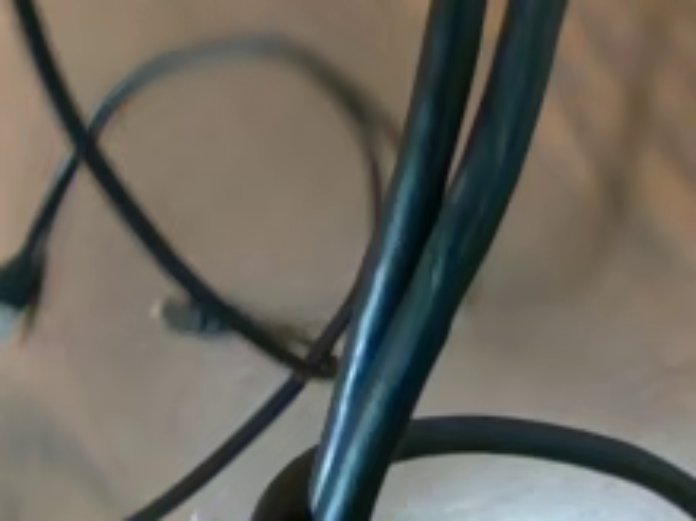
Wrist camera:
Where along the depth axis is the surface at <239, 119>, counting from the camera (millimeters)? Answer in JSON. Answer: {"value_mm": 353}
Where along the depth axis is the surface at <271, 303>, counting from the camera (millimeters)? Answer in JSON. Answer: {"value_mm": 336}
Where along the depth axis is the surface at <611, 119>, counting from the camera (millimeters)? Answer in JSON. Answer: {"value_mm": 291}
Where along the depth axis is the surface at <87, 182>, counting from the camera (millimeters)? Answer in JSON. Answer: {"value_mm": 384}
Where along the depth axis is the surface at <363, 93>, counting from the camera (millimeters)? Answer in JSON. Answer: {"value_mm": 331}
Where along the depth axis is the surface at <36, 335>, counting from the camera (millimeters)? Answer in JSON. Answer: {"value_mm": 386}
